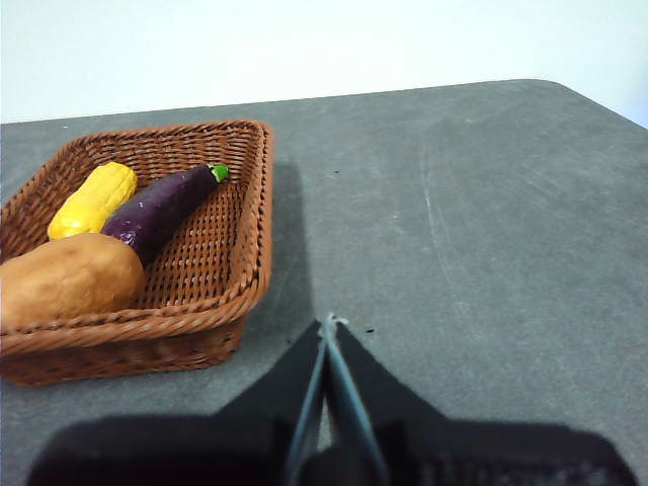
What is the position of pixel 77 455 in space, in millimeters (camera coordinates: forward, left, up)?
(52, 29, -24)

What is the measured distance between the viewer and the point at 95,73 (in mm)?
665

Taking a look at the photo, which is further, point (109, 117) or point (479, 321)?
point (109, 117)

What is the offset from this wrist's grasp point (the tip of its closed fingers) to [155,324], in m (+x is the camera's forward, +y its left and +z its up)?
(0.086, 0.084, -0.014)

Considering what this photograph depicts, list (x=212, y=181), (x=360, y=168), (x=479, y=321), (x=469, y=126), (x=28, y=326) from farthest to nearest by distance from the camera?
(x=469, y=126) → (x=360, y=168) → (x=212, y=181) → (x=479, y=321) → (x=28, y=326)

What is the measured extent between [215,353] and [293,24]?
542mm

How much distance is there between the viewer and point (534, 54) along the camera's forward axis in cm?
71.0

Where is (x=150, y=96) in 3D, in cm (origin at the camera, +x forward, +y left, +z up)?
(69.1, 27.4, 21.9)

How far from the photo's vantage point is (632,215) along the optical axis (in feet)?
1.27

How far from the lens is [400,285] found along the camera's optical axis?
0.33 metres

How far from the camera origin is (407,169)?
486 mm

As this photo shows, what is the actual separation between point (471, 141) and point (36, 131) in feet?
1.95

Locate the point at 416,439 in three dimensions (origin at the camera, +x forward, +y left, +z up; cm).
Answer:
(5.5, -1.0, -2.4)

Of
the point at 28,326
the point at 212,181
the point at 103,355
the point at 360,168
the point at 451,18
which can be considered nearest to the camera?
the point at 28,326

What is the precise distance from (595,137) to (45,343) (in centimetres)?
56.1

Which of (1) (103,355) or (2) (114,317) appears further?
(1) (103,355)

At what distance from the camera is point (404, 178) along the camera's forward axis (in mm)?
468

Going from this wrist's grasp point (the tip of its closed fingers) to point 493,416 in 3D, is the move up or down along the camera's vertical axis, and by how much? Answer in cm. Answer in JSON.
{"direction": "down", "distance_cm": 6.5}

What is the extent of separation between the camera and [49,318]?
0.24 metres

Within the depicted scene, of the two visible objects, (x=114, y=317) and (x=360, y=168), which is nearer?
(x=114, y=317)

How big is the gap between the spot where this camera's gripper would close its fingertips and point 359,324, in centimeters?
16.8

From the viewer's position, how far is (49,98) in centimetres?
67.8

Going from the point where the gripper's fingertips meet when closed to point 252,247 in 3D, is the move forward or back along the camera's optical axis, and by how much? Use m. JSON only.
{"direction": "forward", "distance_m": 0.127}

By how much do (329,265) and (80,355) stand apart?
0.18m

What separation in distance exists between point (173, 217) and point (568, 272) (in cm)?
29.6

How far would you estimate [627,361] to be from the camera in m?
0.26

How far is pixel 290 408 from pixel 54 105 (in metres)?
0.77
